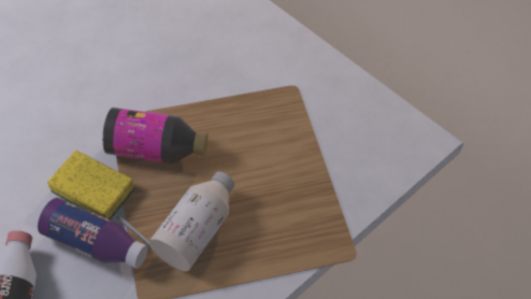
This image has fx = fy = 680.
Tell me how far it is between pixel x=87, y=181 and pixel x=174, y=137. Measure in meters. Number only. 0.13
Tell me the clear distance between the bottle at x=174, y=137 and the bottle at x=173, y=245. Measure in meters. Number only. 0.04
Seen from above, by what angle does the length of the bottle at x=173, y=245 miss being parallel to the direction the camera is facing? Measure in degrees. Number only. 29
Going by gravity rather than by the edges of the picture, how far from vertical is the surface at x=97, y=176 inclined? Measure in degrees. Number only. 90
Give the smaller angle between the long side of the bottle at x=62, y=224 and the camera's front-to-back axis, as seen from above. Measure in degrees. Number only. 67
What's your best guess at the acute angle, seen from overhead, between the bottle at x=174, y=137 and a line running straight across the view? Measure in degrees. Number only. 9
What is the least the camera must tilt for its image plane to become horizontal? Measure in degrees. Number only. 36
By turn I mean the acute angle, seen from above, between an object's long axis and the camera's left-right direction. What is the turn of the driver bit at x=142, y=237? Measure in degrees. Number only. 42
